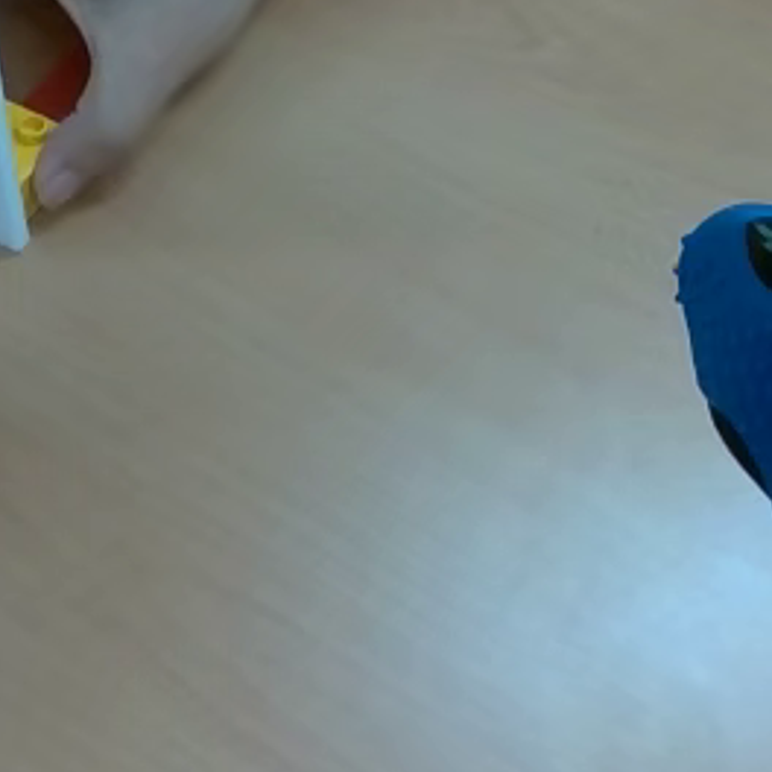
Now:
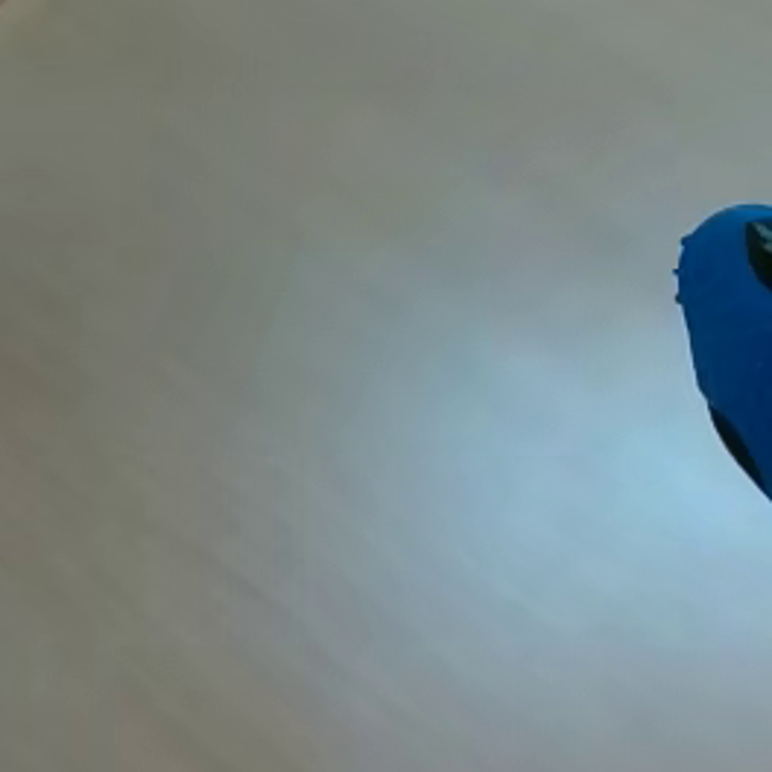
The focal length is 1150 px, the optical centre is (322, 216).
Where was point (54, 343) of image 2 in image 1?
[113, 452]
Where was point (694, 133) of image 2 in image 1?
[589, 245]
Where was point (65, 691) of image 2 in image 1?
[150, 712]
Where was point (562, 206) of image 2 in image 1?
[493, 310]
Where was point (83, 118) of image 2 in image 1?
[118, 281]
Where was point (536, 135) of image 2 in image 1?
[467, 260]
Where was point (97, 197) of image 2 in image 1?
[135, 339]
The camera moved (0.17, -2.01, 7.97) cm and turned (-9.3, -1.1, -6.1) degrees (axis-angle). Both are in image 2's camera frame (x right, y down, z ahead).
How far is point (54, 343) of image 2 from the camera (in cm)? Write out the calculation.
Same point in image 1: (113, 452)
Lens distortion: small
With the camera's turn undone = (113, 452) rotated by (9.3, 1.1, 6.1) degrees = (126, 240)
Parallax in y = 240 - 343 = -103 px
Pixels from centre = 240 - 216 = 24 px
Depth = (focal length * move down - pixels from centre * move ahead) / parallax = (1150 * (-2.01) - 24 * 7.97) / (-103) = (-2311.5 - 191.28) / (-103) = -2502.78 / (-103) = 24.3 cm
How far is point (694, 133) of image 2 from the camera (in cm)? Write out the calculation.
Same point in image 1: (589, 245)
Lens distortion: small
With the camera's turn undone = (589, 245) rotated by (9.3, 1.1, 6.1) degrees = (620, 87)
Parallax in x = 620 - 694 = -74 px
Pixels from centre = 620 - 322 = 298 px
Depth = (focal length * move right - pixels from centre * move ahead) / parallax = (1150 * 0.17 - 298 * 7.97) / (-74) = (195.5 - 2375.06) / (-74) = -2179.56 / (-74) = 29.5 cm
